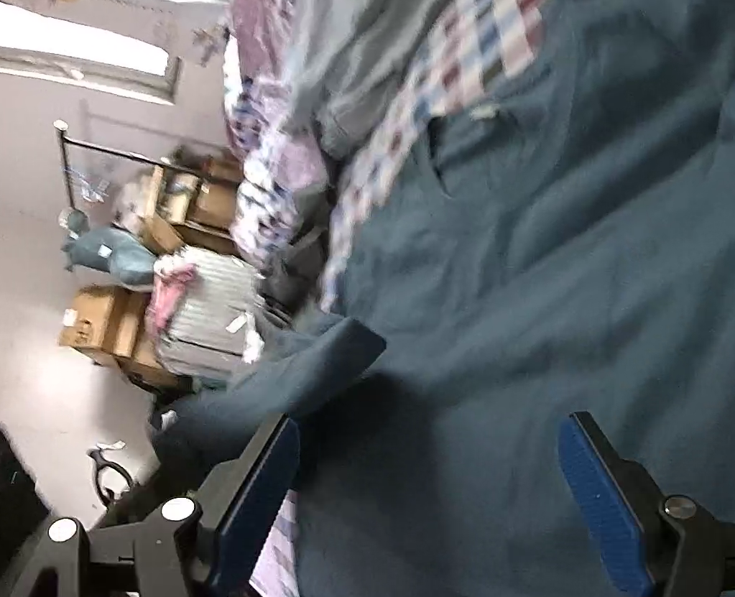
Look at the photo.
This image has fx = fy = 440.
Could you estimate how far the spot at (164, 330) is from the camera?
A. 2933 mm
B. 1410 mm
B. 1410 mm
ok so the spot at (136, 207) and the spot at (315, 82), which one is further away from the camera in this shot
A. the spot at (315, 82)
B. the spot at (136, 207)
B. the spot at (136, 207)
Of the two, the spot at (363, 442) and the spot at (166, 36), which one is farther back?
A. the spot at (363, 442)
B. the spot at (166, 36)
B. the spot at (166, 36)
Please compare the spot at (645, 103) and the spot at (529, 44) and say which is nearer to the camera.
A. the spot at (529, 44)
B. the spot at (645, 103)
B. the spot at (645, 103)
Quick check: how far is the spot at (315, 82) from the spot at (136, 207)?
A. 1485 mm
B. 7142 mm
C. 3256 mm
D. 677 mm
A. 1485 mm
